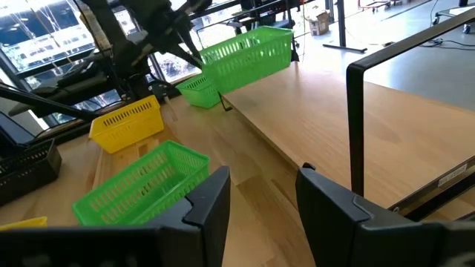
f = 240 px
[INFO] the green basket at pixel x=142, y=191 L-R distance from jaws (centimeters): 15.6 left
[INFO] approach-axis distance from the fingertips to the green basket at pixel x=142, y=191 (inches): 8.0
